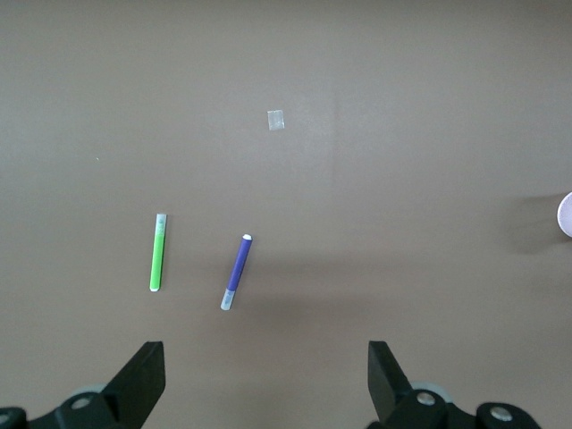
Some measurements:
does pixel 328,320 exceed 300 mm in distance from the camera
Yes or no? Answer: yes
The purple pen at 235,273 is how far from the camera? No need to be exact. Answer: Close to 574 mm.
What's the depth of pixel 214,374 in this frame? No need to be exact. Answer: Pixel 214,374 sits about 602 mm away.
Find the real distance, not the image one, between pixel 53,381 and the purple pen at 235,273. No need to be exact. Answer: Looks like 397 mm.
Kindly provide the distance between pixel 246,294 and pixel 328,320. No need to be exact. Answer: The distance is about 145 mm.
